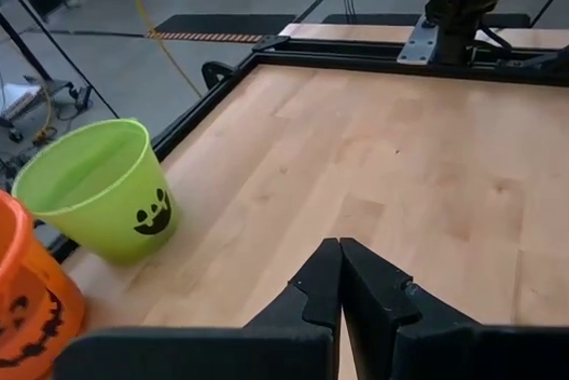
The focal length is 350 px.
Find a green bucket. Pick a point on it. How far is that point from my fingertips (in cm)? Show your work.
Where the fingertips would meet: pixel (336, 258), depth ~ 11.0 cm
Green bucket: pixel (89, 185), depth ~ 43.4 cm
Ahead = object depth - fingertip depth = 43.4 - 11.0 = 32.4 cm
Right of the fingertips ~ -27.8 cm
Down from the fingertips ~ -3.5 cm
Distance = sqrt(ahead**2 + right**2 + down**2) = sqrt(32.4**2 + (-27.8)**2 + (-3.5)**2) = 42.8 cm
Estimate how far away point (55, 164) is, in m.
0.40
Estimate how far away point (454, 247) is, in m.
0.35
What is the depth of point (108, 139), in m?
0.43
